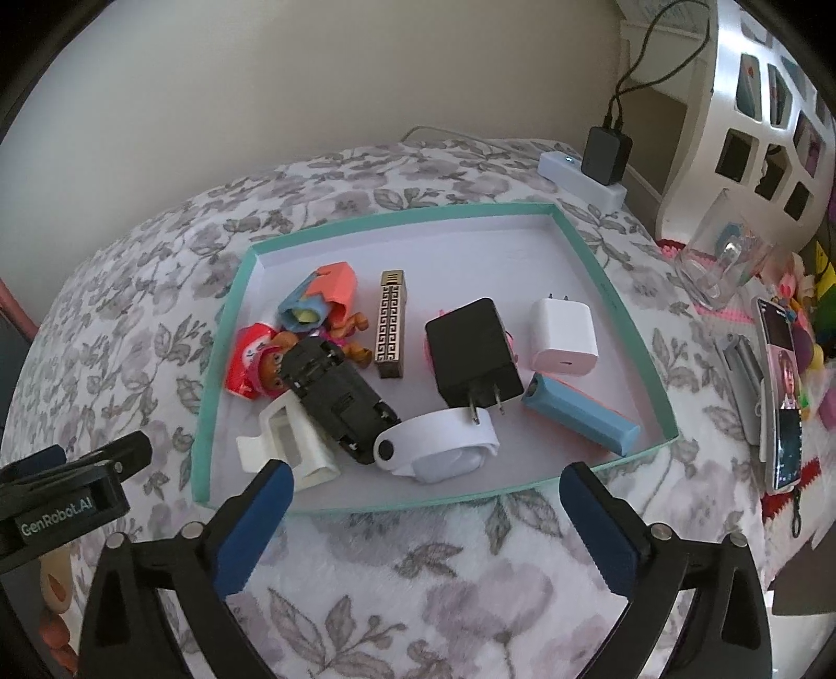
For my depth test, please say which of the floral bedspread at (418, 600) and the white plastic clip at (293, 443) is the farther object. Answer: the white plastic clip
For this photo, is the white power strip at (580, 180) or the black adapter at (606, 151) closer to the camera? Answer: the black adapter
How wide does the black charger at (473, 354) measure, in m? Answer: 0.038 m
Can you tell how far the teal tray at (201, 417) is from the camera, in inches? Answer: 6.8 in
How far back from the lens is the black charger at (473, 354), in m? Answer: 0.152 m
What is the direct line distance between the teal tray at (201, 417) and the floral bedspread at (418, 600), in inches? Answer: 6.8 in
